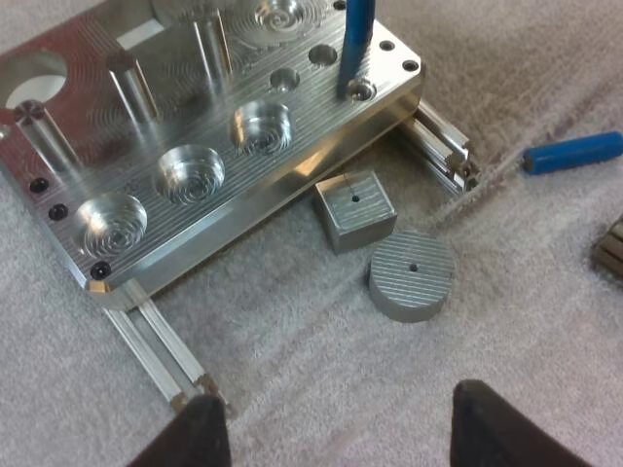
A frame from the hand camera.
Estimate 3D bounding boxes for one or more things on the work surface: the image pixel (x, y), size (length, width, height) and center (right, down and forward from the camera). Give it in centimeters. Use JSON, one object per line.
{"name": "metal cube", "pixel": [354, 210], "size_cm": [4.2, 4.2, 2.9], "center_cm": [2.6, -1.2, 37.7]}

